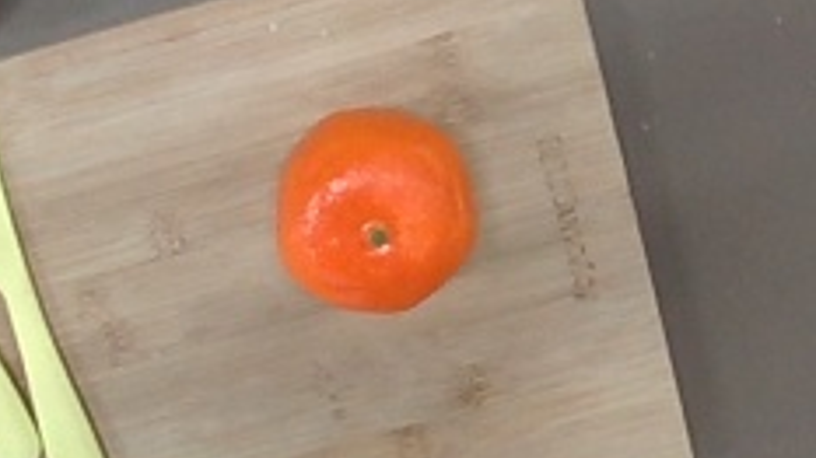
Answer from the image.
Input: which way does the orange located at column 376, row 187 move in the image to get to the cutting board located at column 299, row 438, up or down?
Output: down
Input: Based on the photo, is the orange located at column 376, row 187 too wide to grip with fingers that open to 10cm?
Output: nope
